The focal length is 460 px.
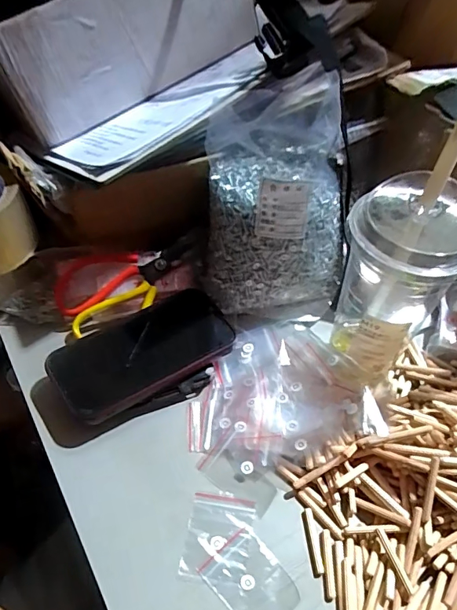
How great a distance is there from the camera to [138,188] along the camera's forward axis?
0.438 meters

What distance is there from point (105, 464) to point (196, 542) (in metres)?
0.101

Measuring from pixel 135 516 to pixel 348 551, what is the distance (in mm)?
166

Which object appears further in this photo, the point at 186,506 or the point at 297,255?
the point at 297,255

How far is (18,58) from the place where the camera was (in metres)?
0.408

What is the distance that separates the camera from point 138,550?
1.024 ft

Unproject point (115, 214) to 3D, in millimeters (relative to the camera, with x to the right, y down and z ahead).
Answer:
(-106, -77, 454)

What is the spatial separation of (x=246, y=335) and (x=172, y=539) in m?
0.205

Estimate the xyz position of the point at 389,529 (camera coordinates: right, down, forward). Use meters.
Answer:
(0.123, 0.171, 0.318)

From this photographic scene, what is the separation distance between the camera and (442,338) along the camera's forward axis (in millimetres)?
441

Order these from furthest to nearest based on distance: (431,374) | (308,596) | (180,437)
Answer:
(431,374), (180,437), (308,596)

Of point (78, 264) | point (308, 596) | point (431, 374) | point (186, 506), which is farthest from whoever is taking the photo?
point (78, 264)

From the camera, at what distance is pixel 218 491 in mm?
346

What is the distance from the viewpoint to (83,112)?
1.508 feet

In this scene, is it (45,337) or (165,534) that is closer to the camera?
(165,534)

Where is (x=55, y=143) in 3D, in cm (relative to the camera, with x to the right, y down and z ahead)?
(-15.6, -13.7, 45.4)

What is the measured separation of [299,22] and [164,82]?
0.136m

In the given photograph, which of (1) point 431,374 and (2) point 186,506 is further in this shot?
(1) point 431,374

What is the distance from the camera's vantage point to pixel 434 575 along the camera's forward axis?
11.66 inches

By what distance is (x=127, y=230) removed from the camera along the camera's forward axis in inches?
18.62

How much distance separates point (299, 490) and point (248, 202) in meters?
0.242

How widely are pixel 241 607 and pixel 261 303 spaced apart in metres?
0.275

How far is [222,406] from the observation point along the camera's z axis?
397 millimetres
